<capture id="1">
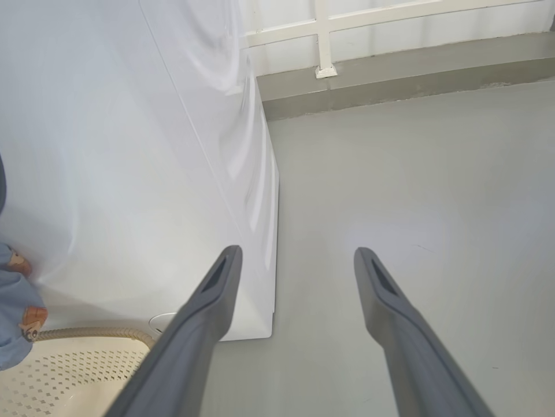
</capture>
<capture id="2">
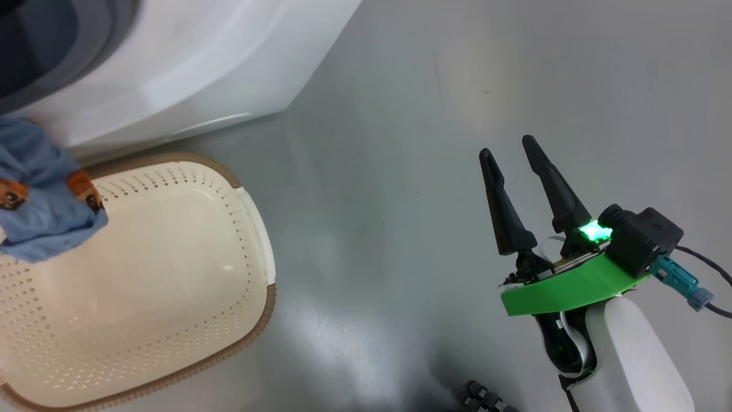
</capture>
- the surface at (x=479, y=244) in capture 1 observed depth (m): 0.473
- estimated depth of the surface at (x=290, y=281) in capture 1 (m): 0.498
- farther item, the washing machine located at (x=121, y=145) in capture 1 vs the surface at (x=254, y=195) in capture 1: surface at (x=254, y=195) in capture 1
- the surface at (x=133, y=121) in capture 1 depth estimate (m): 0.179
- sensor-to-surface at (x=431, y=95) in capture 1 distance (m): 0.866
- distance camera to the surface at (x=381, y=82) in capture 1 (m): 0.842
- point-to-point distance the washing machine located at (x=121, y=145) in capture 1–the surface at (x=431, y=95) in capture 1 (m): 0.956
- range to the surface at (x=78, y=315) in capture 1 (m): 0.365
